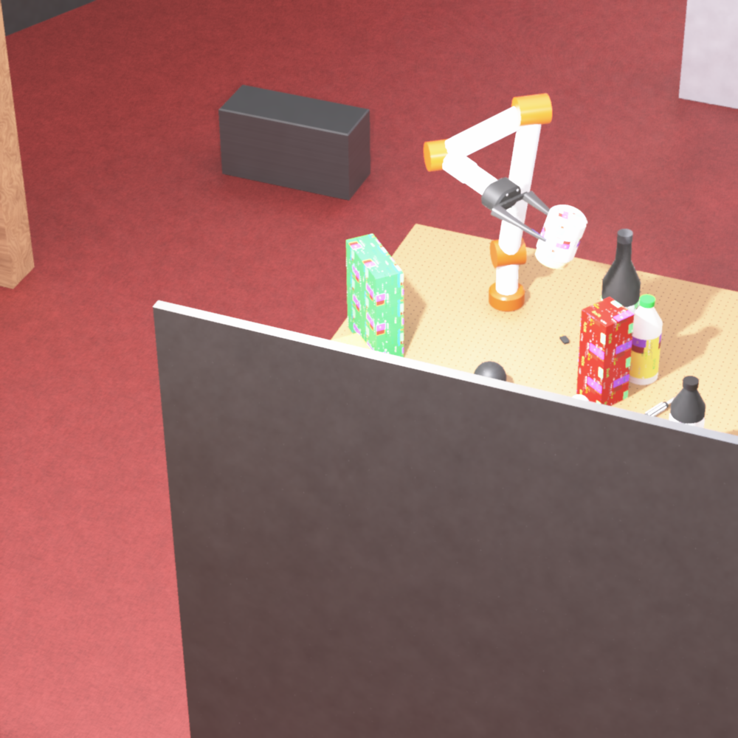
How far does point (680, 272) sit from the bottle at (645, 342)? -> I'd say 1.87m.
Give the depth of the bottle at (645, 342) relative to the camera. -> That's 4.10m.
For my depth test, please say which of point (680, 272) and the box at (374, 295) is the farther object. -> Point (680, 272), I'd say.
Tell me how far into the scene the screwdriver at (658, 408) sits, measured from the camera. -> Somewhere near 4.07m.
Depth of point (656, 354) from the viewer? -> Roughly 4.12m.
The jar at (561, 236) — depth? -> Somewhere near 3.90m.
